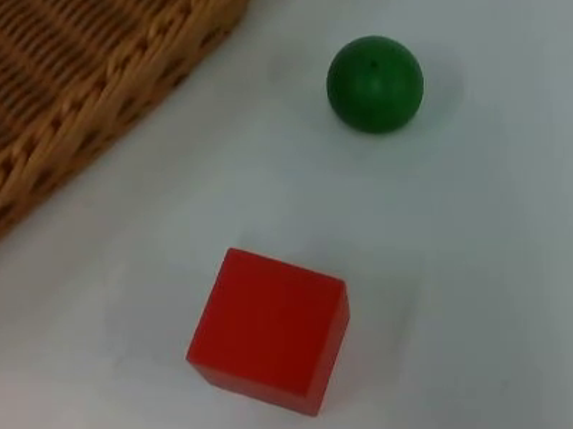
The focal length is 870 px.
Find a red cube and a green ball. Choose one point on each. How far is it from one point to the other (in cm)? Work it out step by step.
Red cube: at (269, 330), depth: about 33.7 cm
Green ball: at (375, 83), depth: about 38.9 cm
Offset in the image plane: about 11.4 cm
Depth offset = 38.9 - 33.7 = 5.2 cm
Total distance = sqrt(offset in the image plane^2 + depth offset^2) = sqrt(11.4^2 + 5.2^2) = 12.5 cm
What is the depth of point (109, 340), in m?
0.387
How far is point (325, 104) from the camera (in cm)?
42.8
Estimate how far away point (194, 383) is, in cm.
37.9
